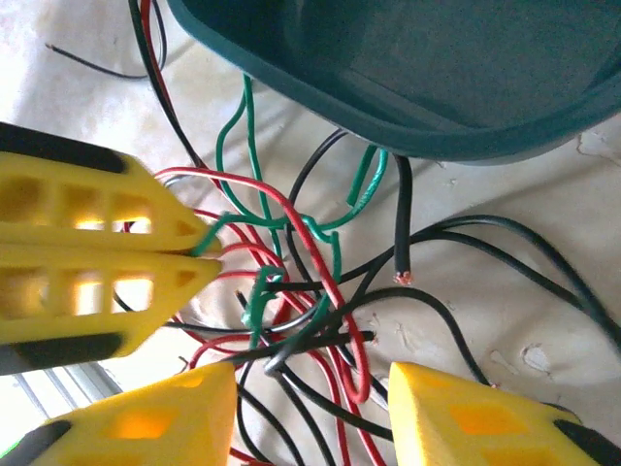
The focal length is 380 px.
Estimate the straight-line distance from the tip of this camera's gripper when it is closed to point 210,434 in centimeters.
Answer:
3.2

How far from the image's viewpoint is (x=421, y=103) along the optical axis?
14.7cm

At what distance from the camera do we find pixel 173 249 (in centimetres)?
10.1

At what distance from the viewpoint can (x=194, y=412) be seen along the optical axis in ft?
0.219

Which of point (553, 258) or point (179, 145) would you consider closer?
point (553, 258)

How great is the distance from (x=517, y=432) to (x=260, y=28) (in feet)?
0.551

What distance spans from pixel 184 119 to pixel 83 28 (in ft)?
0.463

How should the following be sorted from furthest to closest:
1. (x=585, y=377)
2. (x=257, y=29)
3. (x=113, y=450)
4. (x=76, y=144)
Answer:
(x=257, y=29)
(x=585, y=377)
(x=76, y=144)
(x=113, y=450)

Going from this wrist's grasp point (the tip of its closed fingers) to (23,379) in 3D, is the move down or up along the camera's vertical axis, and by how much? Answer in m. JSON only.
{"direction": "down", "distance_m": 0.075}

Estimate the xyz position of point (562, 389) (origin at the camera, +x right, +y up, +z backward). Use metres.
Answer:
(0.081, -0.049, -0.122)

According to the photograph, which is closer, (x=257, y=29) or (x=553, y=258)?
(x=553, y=258)

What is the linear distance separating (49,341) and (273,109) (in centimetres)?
14.1

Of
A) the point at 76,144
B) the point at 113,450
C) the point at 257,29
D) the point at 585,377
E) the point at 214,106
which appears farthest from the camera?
the point at 214,106

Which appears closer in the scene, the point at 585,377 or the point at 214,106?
the point at 585,377

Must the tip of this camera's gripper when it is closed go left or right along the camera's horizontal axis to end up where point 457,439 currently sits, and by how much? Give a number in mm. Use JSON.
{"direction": "right", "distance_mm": 22}

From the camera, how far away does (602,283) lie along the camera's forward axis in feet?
0.388

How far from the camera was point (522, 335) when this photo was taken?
12.8 cm

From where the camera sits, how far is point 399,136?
8.6 cm

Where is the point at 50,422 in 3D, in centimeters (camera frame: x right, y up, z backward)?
(-4.4, -3.1, -6.4)

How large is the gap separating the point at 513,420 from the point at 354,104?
128 mm

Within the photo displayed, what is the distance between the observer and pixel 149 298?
3.80 inches

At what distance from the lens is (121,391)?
9.22 inches

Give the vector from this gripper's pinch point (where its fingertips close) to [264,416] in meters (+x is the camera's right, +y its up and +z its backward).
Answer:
(-0.022, -0.048, -0.083)

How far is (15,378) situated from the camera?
0.300m

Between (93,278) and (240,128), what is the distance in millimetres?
127

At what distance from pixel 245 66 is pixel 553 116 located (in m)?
0.081

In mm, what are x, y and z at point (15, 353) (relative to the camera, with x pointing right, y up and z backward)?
(-58, -23, -75)
